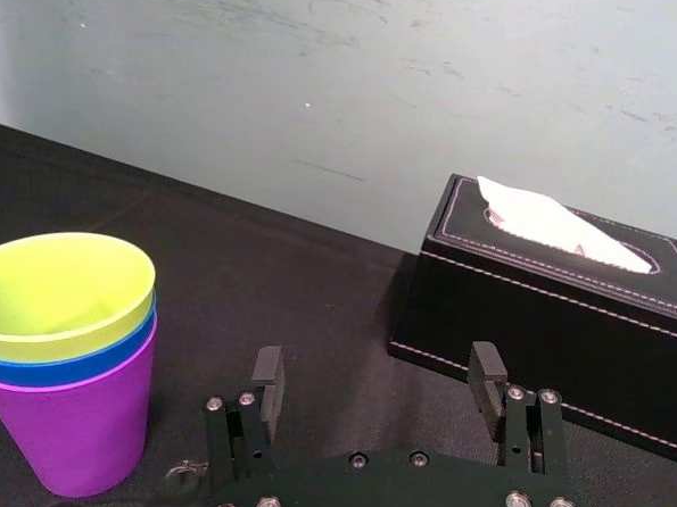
Input: At what distance from the camera does point [671, 405] appear? I need it in cm.
Output: Maybe 25.1 centimeters.
Input: Work out how much farther point [670, 447] lies from the camera than point [69, 383] does. I need it in cm.
Output: Point [670, 447] is farther by 12.0 centimeters.
Input: Point [525, 58] and point [666, 455]: which of them is farther from the lens?
Output: Point [525, 58], it's more distant.
Input: What's the depth to point [521, 291]? I need it in cm.
Output: I'd estimate 25.1 centimeters.
Input: Tell me how far into the scene point [412, 339] sits, measured from the camera. I need it in cm.
Output: That's 29.4 centimeters.
Input: How much is the distance from point [521, 291] to point [412, 339]? I need it in cm.
Output: Just about 7.8 centimeters.
